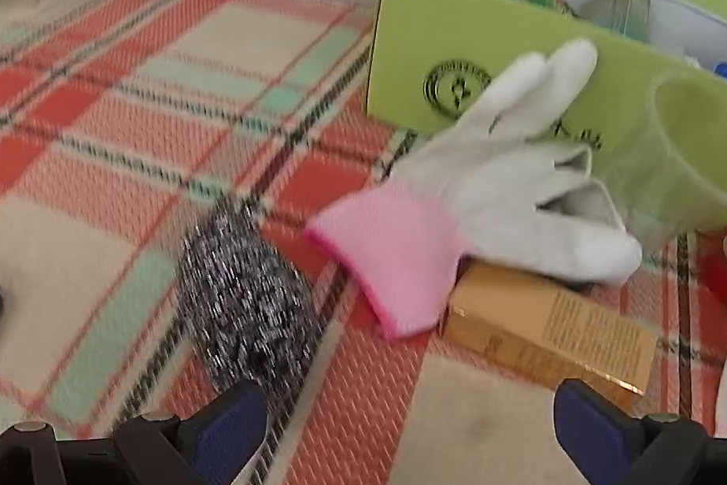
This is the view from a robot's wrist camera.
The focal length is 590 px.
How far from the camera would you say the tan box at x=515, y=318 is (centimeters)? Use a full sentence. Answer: The z-distance from the camera to the tan box at x=515, y=318 is 21cm.
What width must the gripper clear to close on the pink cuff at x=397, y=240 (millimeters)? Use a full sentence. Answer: The width of the pink cuff at x=397, y=240 is 45mm.
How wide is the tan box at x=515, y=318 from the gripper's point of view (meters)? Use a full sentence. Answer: Measured across, the tan box at x=515, y=318 comes to 0.04m.
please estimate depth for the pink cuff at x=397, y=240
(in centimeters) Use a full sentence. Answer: Looking through the camera, the pink cuff at x=397, y=240 is about 23cm away.
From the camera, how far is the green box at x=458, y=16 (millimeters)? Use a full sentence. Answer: The z-distance from the camera to the green box at x=458, y=16 is 244mm.
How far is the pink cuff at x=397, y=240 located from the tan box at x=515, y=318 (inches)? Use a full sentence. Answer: The distance of the pink cuff at x=397, y=240 from the tan box at x=515, y=318 is about 2in.
